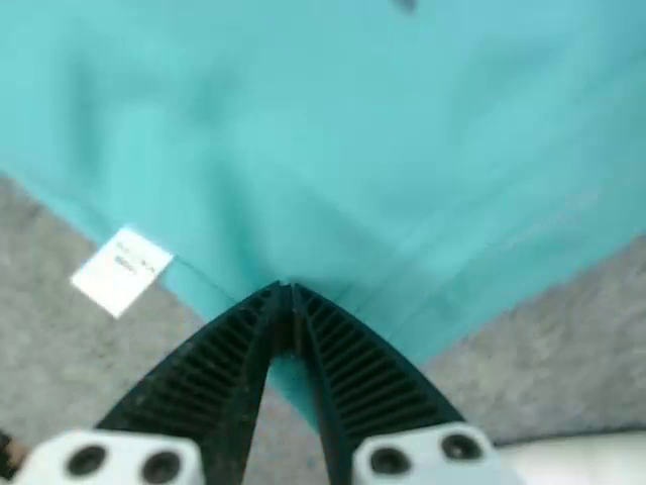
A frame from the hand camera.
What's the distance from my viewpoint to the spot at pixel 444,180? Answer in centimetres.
13.6 centimetres.
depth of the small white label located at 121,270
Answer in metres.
0.163 metres.
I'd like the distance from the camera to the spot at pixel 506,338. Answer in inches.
6.2 inches.
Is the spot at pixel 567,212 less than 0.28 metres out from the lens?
Yes.
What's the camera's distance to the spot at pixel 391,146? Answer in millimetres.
134 millimetres.
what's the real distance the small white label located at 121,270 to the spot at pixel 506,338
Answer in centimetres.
13.7 centimetres.
